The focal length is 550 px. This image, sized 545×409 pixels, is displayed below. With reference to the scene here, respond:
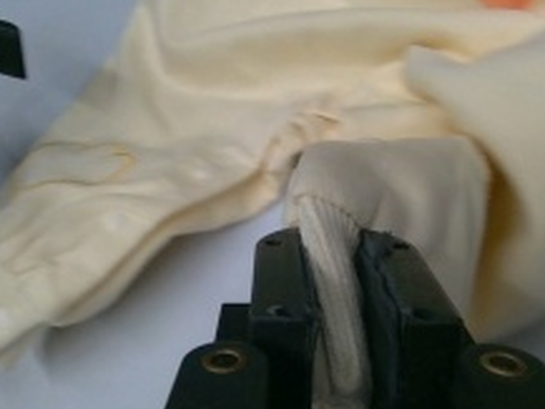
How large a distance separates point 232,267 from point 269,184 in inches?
1.47

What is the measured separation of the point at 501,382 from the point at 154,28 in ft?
0.920

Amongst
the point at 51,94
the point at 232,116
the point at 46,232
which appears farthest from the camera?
the point at 51,94

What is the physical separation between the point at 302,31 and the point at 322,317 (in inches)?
7.33

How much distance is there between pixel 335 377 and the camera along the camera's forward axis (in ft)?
0.276

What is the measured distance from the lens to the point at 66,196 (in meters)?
0.228

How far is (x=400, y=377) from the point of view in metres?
0.071

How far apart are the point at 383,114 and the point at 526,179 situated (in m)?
0.089

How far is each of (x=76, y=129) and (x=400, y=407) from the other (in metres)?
0.268

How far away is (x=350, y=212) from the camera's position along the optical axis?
9.7 cm

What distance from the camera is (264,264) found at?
87 millimetres

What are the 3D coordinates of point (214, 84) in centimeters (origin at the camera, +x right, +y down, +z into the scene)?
(-2.9, -6.1, 28.3)

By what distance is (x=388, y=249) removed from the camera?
89 millimetres

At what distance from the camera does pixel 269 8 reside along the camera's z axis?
280 mm

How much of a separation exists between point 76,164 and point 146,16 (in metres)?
0.098

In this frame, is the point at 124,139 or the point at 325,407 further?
the point at 124,139

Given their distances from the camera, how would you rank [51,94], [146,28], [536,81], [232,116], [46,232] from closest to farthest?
[536,81], [46,232], [232,116], [146,28], [51,94]

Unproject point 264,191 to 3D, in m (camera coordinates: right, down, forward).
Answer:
(-0.003, -0.005, 0.227)

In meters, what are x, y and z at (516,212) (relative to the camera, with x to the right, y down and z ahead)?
(0.058, 0.002, 0.129)

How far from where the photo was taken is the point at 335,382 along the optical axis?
84mm

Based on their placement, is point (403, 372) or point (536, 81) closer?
point (403, 372)

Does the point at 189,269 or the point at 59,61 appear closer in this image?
the point at 189,269

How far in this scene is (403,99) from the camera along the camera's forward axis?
21.1 cm
